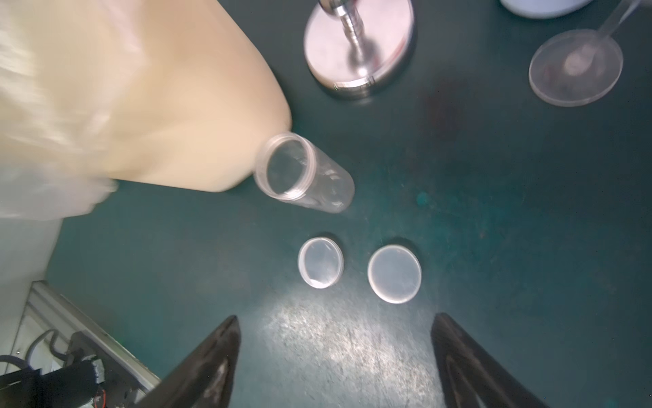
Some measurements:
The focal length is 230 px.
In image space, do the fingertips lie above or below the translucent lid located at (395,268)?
In the photo, the fingertips are below the translucent lid located at (395,268).
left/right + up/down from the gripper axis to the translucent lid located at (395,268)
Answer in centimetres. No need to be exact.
Move 6 centimetres right and 9 centimetres down.
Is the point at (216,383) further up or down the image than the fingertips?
The point at (216,383) is further down in the image.
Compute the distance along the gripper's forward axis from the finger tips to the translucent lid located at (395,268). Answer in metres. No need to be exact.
Approximately 0.13 metres.
